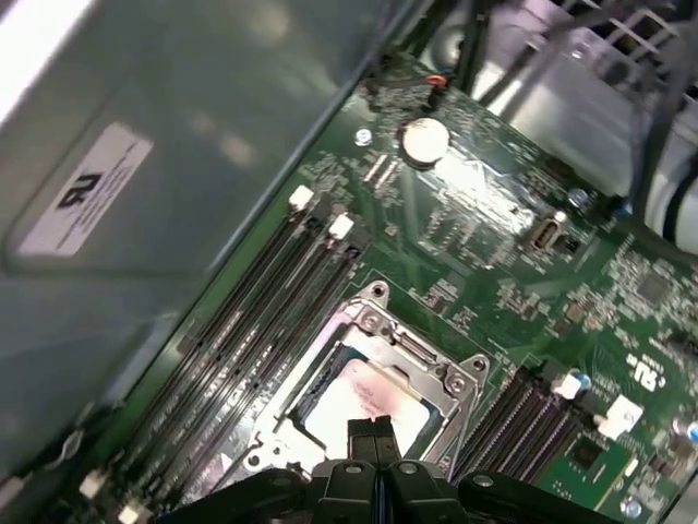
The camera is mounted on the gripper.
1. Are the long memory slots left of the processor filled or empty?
They look empty.
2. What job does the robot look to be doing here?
It seems to be working on the processor of a server motherboard, perhaps removing or fitting it.
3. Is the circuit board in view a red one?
No, it's green.
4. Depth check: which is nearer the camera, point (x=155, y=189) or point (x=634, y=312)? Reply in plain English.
Point (x=155, y=189) is closer.
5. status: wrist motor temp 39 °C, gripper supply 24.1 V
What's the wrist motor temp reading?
The wrist motor is at 39 °C.
